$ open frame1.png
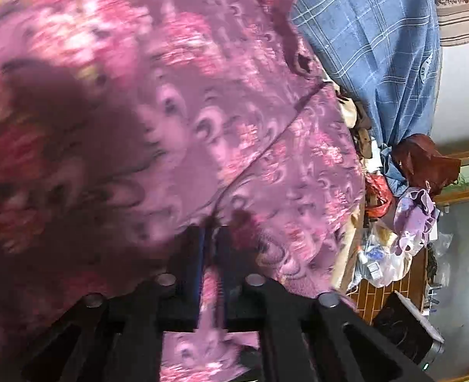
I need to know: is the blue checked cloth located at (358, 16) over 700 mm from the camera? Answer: No.
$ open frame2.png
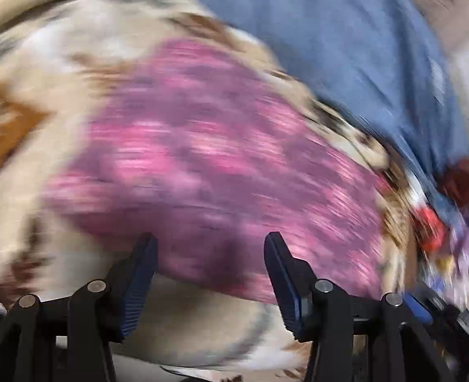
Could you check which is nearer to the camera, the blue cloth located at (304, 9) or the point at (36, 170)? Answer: The point at (36, 170).
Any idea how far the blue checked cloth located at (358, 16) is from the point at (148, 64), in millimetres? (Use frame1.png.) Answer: About 466 mm.
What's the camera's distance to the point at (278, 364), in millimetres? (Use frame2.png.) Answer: About 216 mm.
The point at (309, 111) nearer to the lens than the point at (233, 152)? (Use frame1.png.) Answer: No.
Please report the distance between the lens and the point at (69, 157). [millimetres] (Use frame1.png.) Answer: About 76 mm.
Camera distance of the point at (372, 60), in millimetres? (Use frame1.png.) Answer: About 419 mm.
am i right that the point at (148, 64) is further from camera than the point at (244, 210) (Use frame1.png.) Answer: No.
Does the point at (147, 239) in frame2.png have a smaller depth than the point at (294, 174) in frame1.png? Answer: Yes.
